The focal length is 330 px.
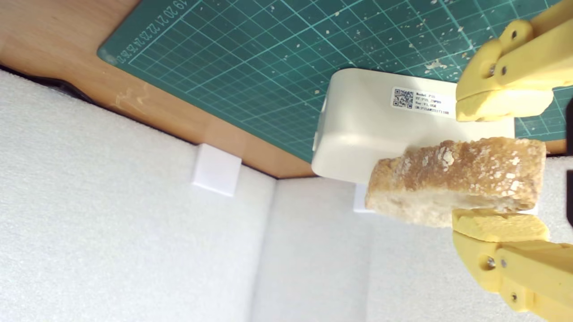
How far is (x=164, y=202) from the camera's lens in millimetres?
488

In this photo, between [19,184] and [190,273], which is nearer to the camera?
[19,184]

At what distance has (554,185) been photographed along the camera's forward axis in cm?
33.0

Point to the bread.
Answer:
(452, 179)

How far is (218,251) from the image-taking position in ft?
1.777

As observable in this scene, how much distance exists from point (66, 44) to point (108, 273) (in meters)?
0.278

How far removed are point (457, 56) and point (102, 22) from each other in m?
0.273

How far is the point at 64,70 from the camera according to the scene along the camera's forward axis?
370mm

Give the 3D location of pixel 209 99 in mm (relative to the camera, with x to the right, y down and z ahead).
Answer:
(-74, -75, 365)

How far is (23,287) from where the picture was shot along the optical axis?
37.1 cm

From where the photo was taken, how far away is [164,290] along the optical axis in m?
0.478

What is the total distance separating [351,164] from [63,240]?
352mm

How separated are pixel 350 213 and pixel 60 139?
39.9 centimetres

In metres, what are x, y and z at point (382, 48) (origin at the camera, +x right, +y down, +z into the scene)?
(0.074, -0.084, 0.233)

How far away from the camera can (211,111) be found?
395mm

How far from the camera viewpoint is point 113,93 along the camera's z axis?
408 millimetres

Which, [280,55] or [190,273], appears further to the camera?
[190,273]
